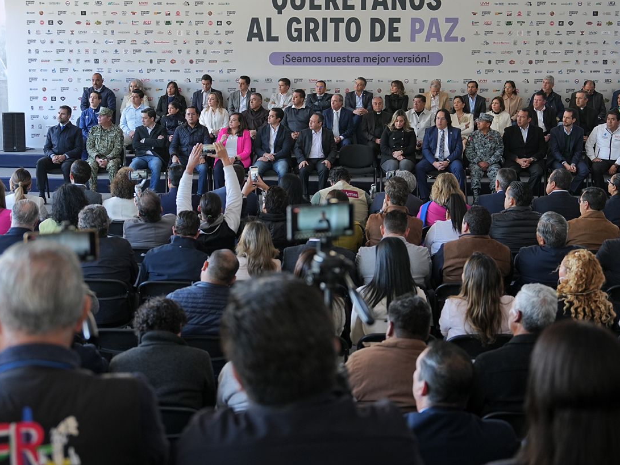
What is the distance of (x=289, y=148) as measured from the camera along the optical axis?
9.83 m

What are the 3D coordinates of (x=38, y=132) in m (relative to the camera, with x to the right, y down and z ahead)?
(-3.99, -1.47, 11.68)

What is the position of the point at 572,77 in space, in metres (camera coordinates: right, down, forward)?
(3.76, -2.23, 11.28)

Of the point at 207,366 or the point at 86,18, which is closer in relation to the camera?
the point at 207,366

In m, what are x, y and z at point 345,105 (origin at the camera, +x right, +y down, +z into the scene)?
(0.50, -1.77, 11.03)

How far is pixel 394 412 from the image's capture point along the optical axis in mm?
1614

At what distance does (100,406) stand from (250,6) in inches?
407

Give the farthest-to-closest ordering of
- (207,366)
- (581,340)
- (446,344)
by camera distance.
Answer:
1. (207,366)
2. (446,344)
3. (581,340)

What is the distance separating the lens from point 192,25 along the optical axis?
11.4 meters

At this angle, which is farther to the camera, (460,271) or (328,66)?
(328,66)

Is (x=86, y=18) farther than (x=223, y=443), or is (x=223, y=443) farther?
(x=86, y=18)

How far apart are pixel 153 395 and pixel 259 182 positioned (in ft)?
17.5

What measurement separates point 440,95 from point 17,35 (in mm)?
6168

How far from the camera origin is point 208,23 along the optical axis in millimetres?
11420

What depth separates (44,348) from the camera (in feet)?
5.38

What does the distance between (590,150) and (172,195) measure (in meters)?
5.38

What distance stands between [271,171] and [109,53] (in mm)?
3498

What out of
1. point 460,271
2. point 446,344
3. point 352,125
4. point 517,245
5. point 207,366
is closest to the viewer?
point 446,344

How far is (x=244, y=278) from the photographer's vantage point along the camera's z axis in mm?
4515

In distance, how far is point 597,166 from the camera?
9462mm

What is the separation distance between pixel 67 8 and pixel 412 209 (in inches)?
280

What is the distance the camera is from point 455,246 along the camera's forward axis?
4775 mm

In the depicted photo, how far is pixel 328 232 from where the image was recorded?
2.48 m
